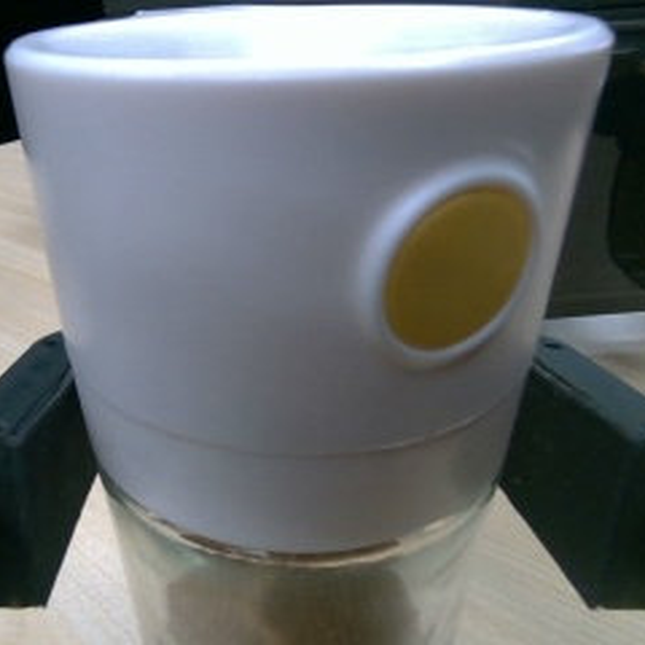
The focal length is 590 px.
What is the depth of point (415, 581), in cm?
6.3
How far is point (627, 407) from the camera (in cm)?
7.1
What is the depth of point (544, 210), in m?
0.044
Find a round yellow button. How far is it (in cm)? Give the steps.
Pixel: (460, 256)
Endpoints: (413, 344), (502, 188)
Size in the image = sqrt((502 - 413)**2 + (344 - 188)**2) = 180 px
Real size ~ 1.3 cm
Depth = focal length * real size / size in the image = 590 * 1.3 / 180 = 4.3 cm
